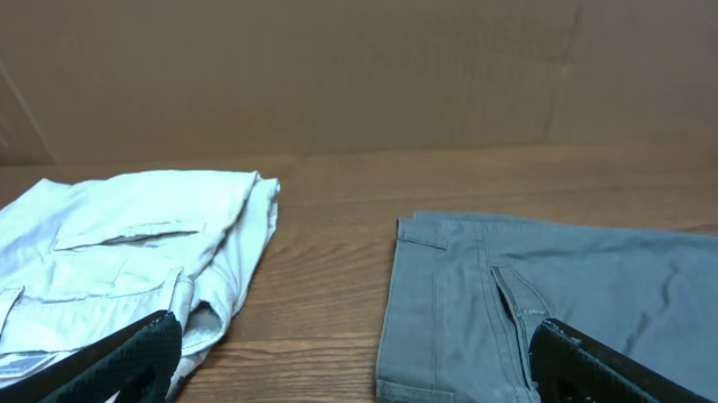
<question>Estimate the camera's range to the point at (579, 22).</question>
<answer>0.534 m</answer>
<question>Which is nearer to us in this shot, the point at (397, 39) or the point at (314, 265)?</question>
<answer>the point at (314, 265)</answer>
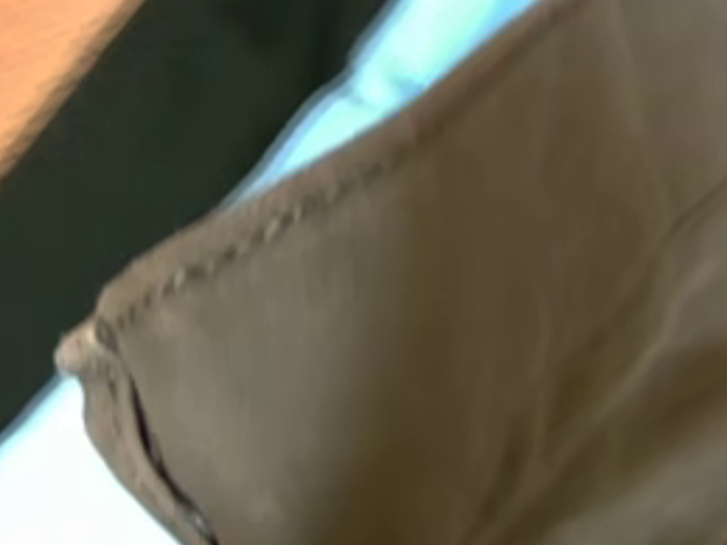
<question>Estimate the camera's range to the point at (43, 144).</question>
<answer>0.204 m</answer>
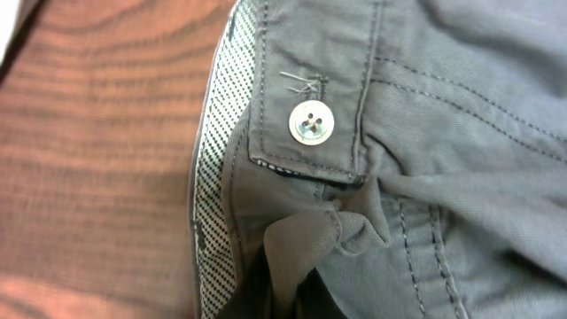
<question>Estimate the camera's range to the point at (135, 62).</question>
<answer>0.118 m</answer>
